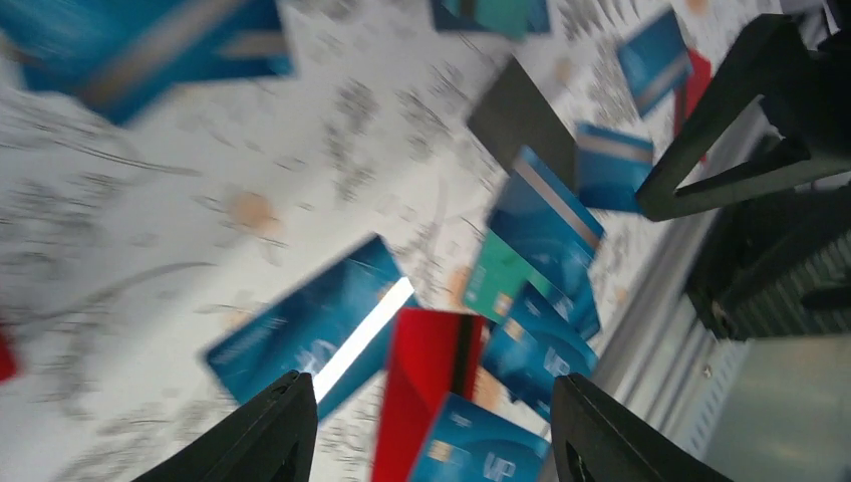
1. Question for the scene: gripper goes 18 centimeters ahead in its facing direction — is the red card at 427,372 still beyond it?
No
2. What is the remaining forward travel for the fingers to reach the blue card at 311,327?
The approach depth from the fingertips to the blue card at 311,327 is about 2.9 inches.
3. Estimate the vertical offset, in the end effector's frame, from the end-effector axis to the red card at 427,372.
The TCP, moving up or down in the gripper frame to center on the red card at 427,372, needs to go 2.9 inches down.
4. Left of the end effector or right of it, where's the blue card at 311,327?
Horizontally, the blue card at 311,327 is offset from the gripper to the left.
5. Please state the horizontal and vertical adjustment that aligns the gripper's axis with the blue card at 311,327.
The in-plane displacement from the gripper axis to the blue card at 311,327 amounts to 2.0 inches left and 1.4 inches down.
